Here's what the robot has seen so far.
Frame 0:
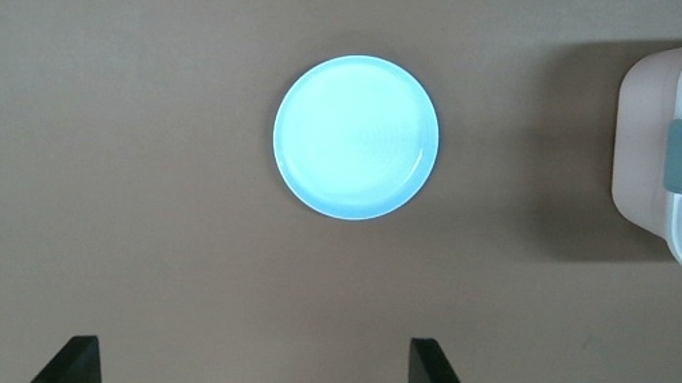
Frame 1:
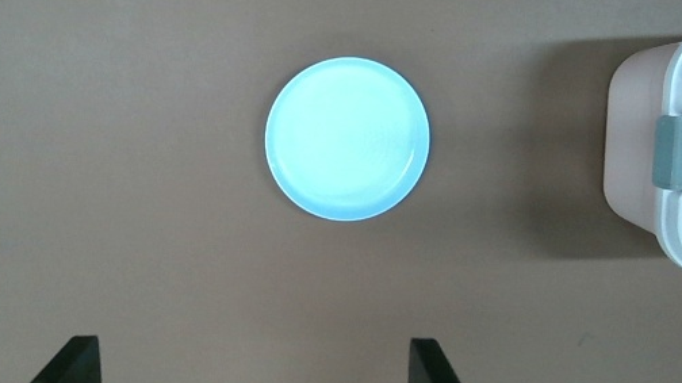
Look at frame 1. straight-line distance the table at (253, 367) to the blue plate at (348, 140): 30.8cm
